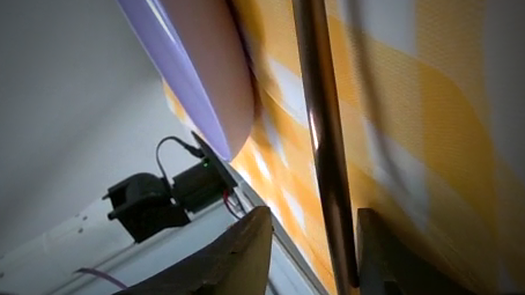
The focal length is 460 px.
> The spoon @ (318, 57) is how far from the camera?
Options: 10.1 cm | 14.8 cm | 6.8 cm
10.1 cm
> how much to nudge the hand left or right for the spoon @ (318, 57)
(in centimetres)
Right: 0.3 cm
